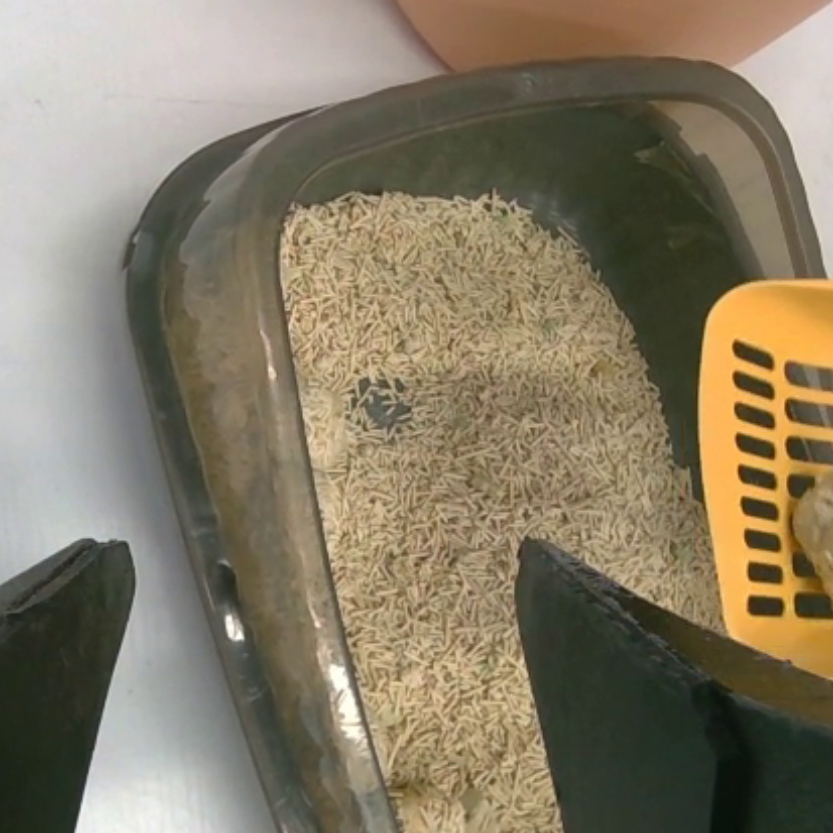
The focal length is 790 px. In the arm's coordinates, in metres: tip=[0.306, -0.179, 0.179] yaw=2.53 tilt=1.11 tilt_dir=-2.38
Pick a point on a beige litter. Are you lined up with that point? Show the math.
Beige litter: pixel (483, 402)
Where the gripper would land if lowered straight down: (206, 577)
Gap right in the image ≈ 0.127 m
Gap up in the image ≈ 0.078 m
Image right, in the arm's axes = (cos(yaw), sin(yaw)) = (cos(2.53), sin(2.53)) = (-0.819, 0.574)
Image up, in the arm's axes = (-sin(yaw), cos(yaw)) = (-0.574, -0.819)
Move = gap right × image right + gap up × image up = 0.127 × (-0.819, 0.574) + 0.078 × (-0.574, -0.819) = (-0.149, 0.009) m
Target = tip + move = (0.306, -0.179) + (-0.149, 0.009) = (0.157, -0.170) m
Distance to move = √((-0.149)² + 0.009²) = 0.149 m
Lined up (within 0.02 m)? 0.149 ≥ 0.02, so no
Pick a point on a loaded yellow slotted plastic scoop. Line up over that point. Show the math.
Loaded yellow slotted plastic scoop: pixel (827, 376)
Where the gripper would land if lowered straight down: (206, 577)
Gap right in the image ≈ 0.153 m
Gap up in the image ≈ 0.054 m
Image right, in the arm's axes = (cos(yaw), sin(yaw)) = (cos(2.53), sin(2.53)) = (-0.819, 0.574)
Image up, in the arm's axes = (-sin(yaw), cos(yaw)) = (-0.574, -0.819)
Move = gap right × image right + gap up × image up = 0.153 × (-0.819, 0.574) + 0.054 × (-0.574, -0.819) = (-0.156, 0.044) m
Target = tip + move = (0.306, -0.179) + (-0.156, 0.044) = (0.150, -0.135) m
Distance to move = √((-0.156)² + 0.044²) = 0.162 m
Lined up before moving (within 0.02 m)? 0.162 ≥ 0.02, so no
